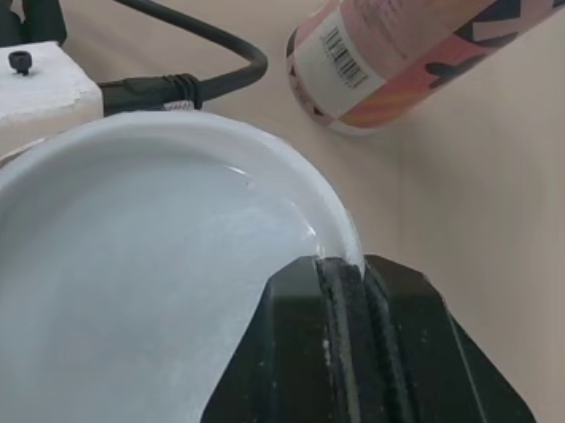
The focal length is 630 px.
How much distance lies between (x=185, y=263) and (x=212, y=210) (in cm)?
1.0

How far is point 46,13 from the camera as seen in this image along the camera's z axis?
22.0 cm

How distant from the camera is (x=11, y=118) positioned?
0.14 meters

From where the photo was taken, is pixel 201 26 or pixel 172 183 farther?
pixel 201 26

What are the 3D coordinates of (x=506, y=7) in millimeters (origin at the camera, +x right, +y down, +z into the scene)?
(82, -75, 226)

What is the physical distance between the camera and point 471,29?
23.8cm

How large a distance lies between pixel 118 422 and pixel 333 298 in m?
0.04

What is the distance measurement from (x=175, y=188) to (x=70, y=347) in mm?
31

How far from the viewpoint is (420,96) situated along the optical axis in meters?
0.29

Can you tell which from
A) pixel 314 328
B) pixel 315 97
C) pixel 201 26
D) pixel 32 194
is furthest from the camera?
pixel 315 97

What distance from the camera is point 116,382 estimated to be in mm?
101

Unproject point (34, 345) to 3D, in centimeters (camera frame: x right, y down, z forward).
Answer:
(-3.9, 2.1, 9.7)

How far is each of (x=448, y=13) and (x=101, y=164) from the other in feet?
0.58

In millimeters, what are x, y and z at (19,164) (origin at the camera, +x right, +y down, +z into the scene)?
(-40, -7, 94)

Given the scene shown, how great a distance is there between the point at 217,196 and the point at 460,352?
53mm

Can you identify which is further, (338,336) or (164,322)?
(164,322)

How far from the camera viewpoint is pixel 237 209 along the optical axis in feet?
0.35

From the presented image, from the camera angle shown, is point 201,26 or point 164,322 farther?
point 201,26

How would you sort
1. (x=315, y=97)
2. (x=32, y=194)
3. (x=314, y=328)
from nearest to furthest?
(x=314, y=328) < (x=32, y=194) < (x=315, y=97)

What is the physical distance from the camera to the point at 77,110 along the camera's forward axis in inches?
6.03

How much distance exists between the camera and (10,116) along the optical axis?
144mm

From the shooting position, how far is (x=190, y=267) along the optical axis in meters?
0.11

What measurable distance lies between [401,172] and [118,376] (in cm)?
25.0
